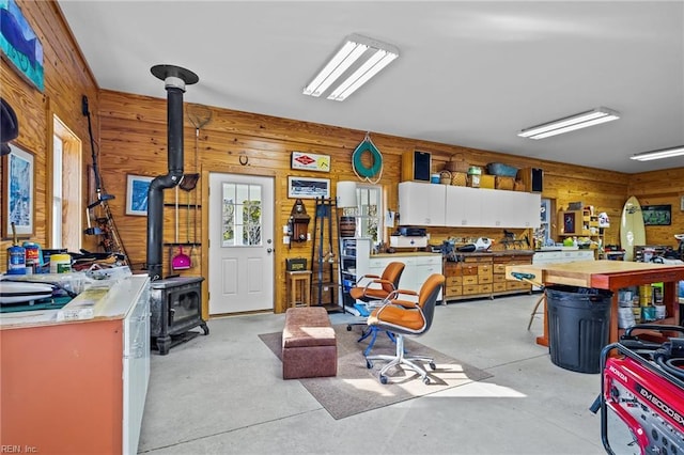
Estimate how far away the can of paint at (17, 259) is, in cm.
188.4
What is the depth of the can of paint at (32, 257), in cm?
207.0
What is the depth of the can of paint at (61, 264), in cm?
223.4
